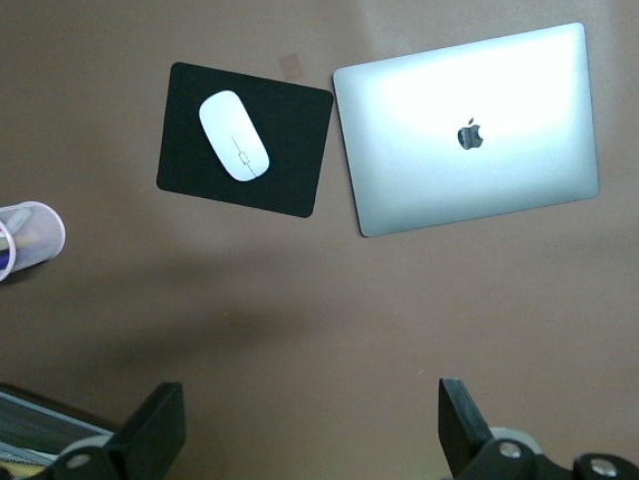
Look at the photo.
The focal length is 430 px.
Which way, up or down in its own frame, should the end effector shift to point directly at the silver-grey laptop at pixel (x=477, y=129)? up
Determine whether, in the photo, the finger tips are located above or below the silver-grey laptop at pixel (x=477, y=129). below
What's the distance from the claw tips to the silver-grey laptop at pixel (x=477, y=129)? approx 44.3 centimetres
